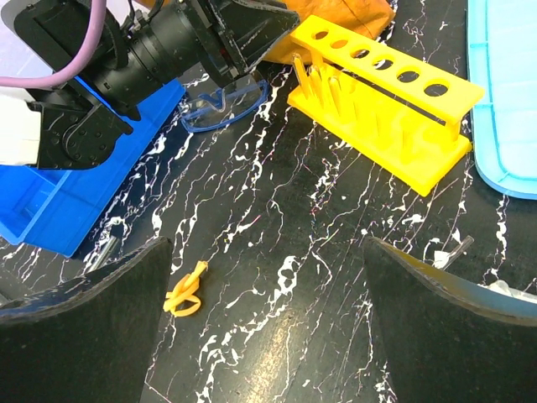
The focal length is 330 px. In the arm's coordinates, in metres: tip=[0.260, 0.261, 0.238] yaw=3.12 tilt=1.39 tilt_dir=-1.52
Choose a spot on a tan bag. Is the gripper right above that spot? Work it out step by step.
Tan bag: pixel (366, 17)
Where the gripper would land: (352, 323)
Offset right in the image: about 0.078 m
Offset up in the image: about 0.382 m
Image right, in the arm's axes = (cos(yaw), sin(yaw)) = (cos(3.12), sin(3.12)) = (-1.000, 0.022)
Image up, in the arm's axes = (-sin(yaw), cos(yaw)) = (-0.022, -1.000)
Move = offset right * image right + offset up * image up = 0.078 * (-1.000, 0.022) + 0.382 * (-0.022, -1.000) = (-0.086, -0.380) m
New position = tip + move = (0.260, 0.261) + (-0.086, -0.380) = (0.174, -0.119) m
Distance to move = sqrt((-0.086)^2 + (-0.380)^2) = 0.390 m
Lined up (within 0.02 m)? 0.390 >= 0.02, so no
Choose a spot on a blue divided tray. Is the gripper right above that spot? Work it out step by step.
Blue divided tray: pixel (51, 209)
Where the gripper would land: (352, 323)
Offset right in the image: about -0.378 m
Offset up in the image: about 0.162 m
Image right, in the arm's axes = (cos(yaw), sin(yaw)) = (cos(3.12), sin(3.12)) = (-1.000, 0.022)
Image up, in the arm's axes = (-sin(yaw), cos(yaw)) = (-0.022, -1.000)
Move = offset right * image right + offset up * image up = -0.378 * (-1.000, 0.022) + 0.162 * (-0.022, -1.000) = (0.374, -0.170) m
New position = tip + move = (0.260, 0.261) + (0.374, -0.170) = (0.634, 0.091) m
Distance to move = sqrt(0.374^2 + (-0.170)^2) = 0.411 m
Lined up (within 0.02 m)? 0.411 >= 0.02, so no
